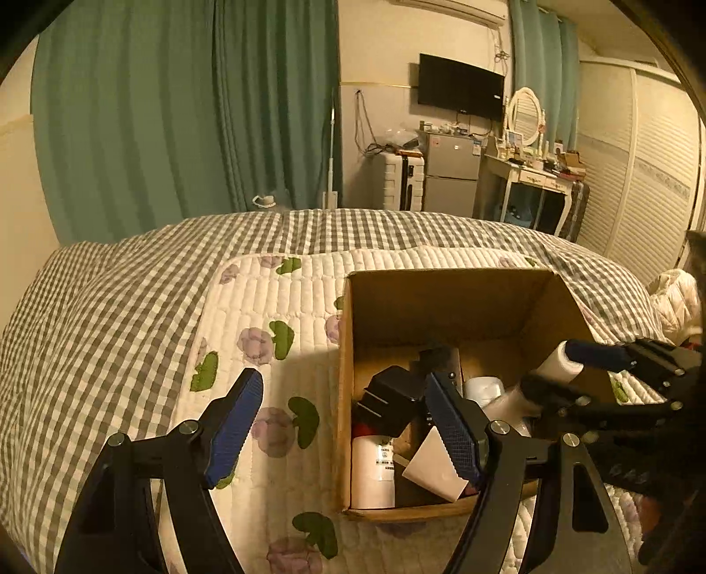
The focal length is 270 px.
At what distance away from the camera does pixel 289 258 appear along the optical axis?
15.48 inches

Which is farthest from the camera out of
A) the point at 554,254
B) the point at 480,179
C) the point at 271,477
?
the point at 480,179

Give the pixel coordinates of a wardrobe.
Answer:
(639, 167)

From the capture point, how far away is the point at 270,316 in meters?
0.314

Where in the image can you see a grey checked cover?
[88, 300]

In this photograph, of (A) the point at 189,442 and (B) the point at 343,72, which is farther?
(B) the point at 343,72

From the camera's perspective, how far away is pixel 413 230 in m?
0.455

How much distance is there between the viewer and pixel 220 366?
0.818 feet

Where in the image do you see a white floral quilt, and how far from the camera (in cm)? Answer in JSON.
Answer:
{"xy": [265, 317], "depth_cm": 31.1}

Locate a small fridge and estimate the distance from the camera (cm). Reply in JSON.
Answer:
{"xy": [451, 171], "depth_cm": 156.4}

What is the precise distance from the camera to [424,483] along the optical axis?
6.50 inches

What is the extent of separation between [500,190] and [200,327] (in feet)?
7.149

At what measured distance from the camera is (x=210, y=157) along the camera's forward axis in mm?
1550

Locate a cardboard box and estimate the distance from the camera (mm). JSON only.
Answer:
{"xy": [383, 296], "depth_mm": 244}

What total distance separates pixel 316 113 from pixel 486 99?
1.337m

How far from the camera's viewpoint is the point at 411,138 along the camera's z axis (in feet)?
4.848

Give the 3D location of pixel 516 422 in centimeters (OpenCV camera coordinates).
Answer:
(15.4, 10.5, 18.6)

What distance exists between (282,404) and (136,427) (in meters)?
0.141

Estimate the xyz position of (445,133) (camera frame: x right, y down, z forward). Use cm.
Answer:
(70.0, -114.9, 148.1)

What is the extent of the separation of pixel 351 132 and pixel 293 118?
1.455 ft

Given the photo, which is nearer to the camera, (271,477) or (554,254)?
(271,477)

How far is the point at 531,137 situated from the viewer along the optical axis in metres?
1.550

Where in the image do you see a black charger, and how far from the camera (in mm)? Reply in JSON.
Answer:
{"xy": [391, 400], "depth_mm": 192}
